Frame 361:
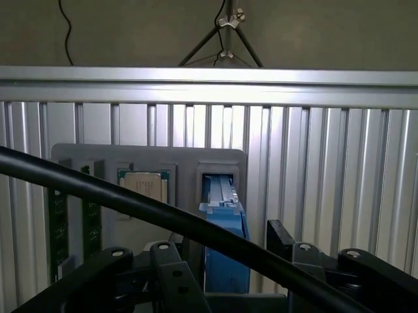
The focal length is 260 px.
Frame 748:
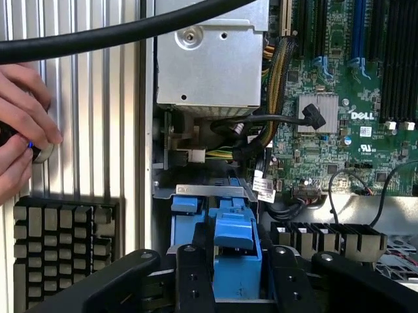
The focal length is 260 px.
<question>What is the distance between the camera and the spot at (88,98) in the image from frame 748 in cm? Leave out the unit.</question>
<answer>32.5</answer>
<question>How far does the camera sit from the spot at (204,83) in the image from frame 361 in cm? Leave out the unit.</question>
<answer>26.8</answer>
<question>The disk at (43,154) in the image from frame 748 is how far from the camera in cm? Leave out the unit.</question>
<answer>32.5</answer>
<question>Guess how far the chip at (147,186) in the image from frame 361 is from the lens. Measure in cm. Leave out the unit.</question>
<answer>25.4</answer>
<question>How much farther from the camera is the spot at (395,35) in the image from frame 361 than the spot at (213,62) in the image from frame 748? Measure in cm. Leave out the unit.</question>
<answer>93.9</answer>
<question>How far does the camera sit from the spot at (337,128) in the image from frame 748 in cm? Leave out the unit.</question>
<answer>29.9</answer>
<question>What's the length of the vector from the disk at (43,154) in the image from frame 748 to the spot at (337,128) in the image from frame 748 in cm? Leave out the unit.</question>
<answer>36.3</answer>
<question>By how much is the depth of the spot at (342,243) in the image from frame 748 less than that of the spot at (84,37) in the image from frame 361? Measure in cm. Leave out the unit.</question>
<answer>87.6</answer>
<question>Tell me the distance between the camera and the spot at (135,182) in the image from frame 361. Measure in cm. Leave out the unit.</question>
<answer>25.5</answer>
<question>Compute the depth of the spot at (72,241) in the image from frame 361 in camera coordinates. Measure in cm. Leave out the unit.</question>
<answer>27.9</answer>
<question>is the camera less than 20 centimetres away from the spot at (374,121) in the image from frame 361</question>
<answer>No</answer>
